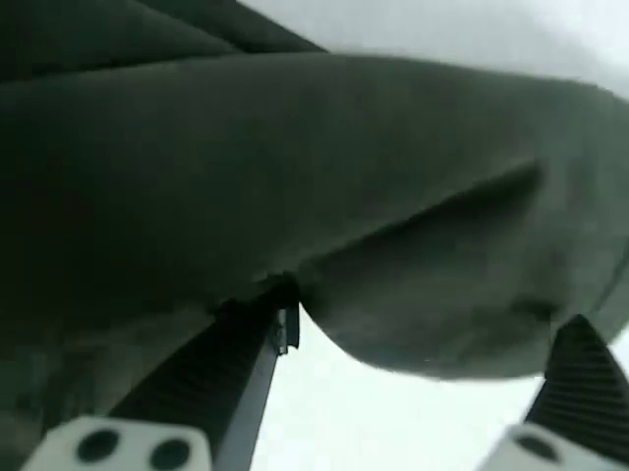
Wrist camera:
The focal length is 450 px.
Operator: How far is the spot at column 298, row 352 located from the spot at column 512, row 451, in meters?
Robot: about 0.10m
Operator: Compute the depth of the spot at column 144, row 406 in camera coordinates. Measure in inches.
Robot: about 3in
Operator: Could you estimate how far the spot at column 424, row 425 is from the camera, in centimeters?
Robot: about 17cm
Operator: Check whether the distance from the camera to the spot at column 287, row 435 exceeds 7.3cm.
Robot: yes
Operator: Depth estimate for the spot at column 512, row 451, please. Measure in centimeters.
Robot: about 7cm
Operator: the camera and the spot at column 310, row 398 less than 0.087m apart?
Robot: no
